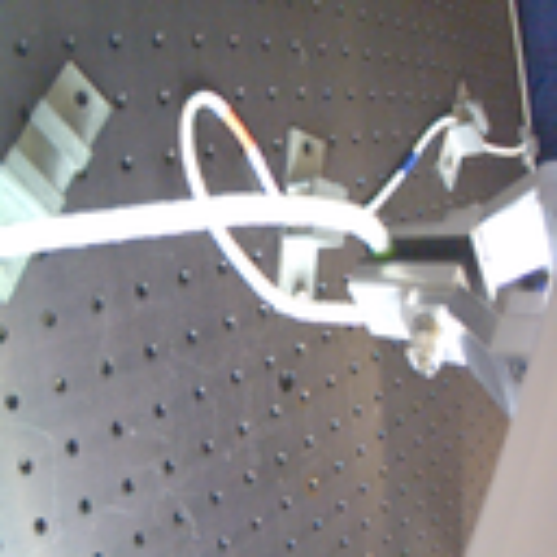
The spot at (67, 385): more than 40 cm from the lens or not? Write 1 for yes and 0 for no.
0
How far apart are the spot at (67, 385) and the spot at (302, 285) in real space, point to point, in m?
0.15
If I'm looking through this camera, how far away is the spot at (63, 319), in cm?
20
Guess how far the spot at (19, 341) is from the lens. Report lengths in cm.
19
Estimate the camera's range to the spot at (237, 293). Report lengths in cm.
27
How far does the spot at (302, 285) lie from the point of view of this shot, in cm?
29
